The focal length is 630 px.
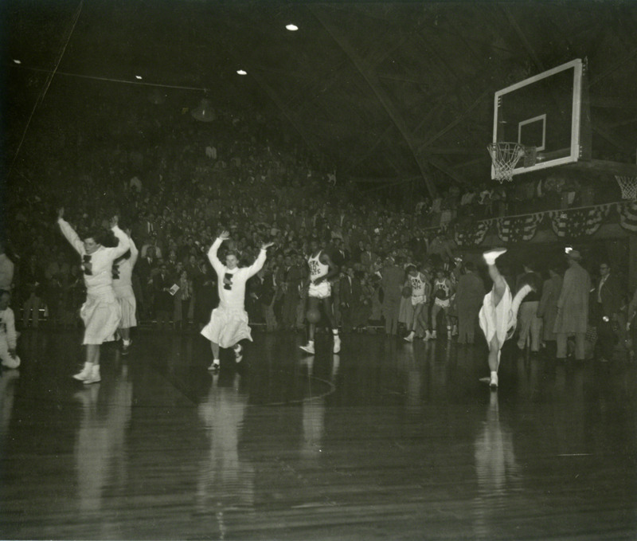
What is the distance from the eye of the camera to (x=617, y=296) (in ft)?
38.5

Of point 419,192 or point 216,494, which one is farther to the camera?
point 419,192

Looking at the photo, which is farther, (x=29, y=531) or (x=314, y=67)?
(x=314, y=67)

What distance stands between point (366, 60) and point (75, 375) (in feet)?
44.6

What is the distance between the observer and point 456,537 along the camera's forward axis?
314 cm

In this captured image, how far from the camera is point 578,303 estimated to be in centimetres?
1152

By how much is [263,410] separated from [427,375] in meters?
3.50

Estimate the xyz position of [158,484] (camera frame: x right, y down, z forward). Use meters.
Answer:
(-0.96, 1.28, 3.76)

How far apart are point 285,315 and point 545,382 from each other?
8.73 m

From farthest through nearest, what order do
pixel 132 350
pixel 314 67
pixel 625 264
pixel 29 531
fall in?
pixel 314 67 → pixel 625 264 → pixel 132 350 → pixel 29 531

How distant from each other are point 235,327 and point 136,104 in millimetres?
18306

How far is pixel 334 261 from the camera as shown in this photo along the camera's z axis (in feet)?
36.5

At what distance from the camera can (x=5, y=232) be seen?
1378 centimetres

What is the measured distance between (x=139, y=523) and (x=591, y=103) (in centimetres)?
1377

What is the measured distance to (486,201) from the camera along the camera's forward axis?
19.6m

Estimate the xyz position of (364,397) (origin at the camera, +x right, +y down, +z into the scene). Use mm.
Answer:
(509, 1406, 6969)

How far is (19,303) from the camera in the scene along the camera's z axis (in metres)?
14.8

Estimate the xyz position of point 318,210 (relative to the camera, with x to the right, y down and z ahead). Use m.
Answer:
(-0.01, -2.05, 21.55)

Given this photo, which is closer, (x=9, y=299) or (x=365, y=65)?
(x=9, y=299)

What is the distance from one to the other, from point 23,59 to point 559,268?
10.7 meters

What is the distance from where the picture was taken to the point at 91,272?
7.32 meters

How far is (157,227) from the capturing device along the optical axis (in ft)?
57.2

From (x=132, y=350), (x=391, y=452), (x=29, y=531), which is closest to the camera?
(x=29, y=531)
